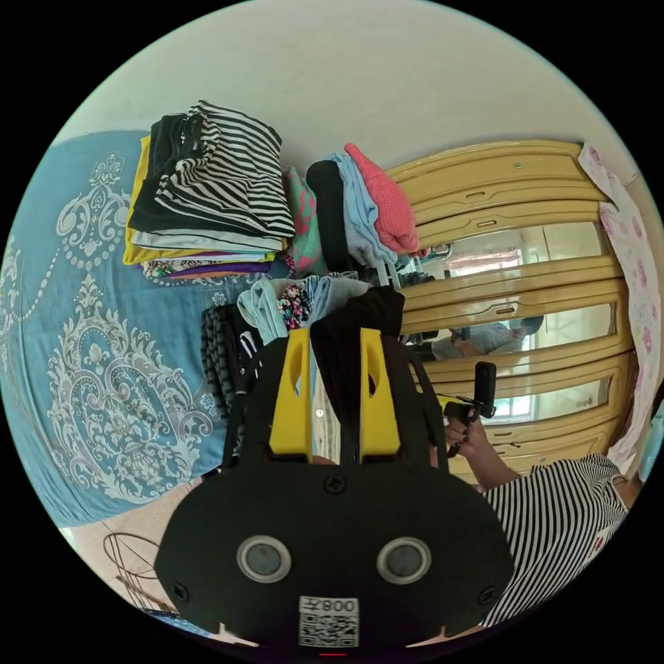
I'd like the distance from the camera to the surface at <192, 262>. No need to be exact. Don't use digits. Sixteen inches.
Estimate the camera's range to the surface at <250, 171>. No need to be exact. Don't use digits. Fifteen inches.
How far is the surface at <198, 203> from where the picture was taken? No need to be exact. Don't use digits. Eleven inches.
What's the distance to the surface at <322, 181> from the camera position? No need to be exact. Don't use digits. Twenty-two inches.
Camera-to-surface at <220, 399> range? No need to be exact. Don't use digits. Twenty inches.
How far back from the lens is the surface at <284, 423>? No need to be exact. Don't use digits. Three inches.
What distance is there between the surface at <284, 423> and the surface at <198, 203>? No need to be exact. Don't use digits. Eighteen inches.
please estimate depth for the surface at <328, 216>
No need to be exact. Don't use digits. Twenty-three inches.
